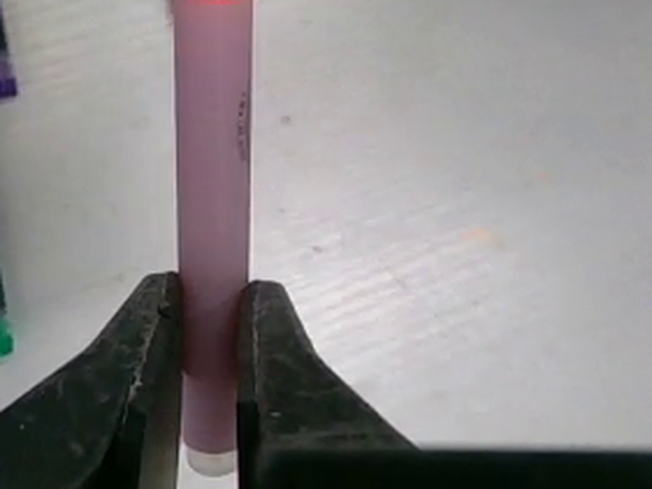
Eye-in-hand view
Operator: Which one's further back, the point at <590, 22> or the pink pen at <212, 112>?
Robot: point at <590, 22>
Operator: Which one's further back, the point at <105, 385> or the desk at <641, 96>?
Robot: desk at <641, 96>
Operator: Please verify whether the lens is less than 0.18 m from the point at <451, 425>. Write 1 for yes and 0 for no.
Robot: 0
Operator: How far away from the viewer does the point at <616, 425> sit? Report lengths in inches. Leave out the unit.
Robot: 11.9
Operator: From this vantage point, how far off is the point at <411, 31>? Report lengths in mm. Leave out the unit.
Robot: 267
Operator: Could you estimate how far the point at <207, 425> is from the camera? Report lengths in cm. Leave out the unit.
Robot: 15.1
